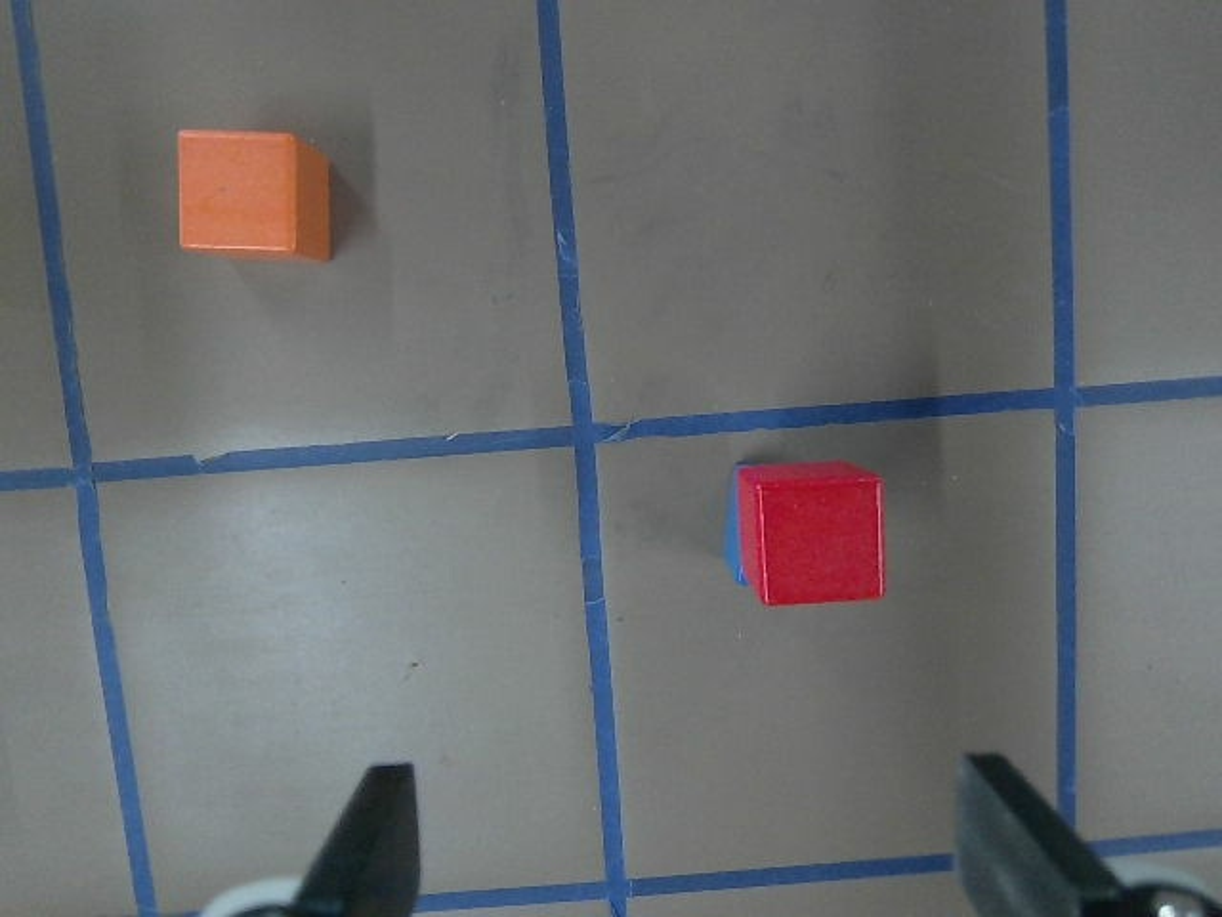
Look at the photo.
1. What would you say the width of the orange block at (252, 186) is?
~62 millimetres
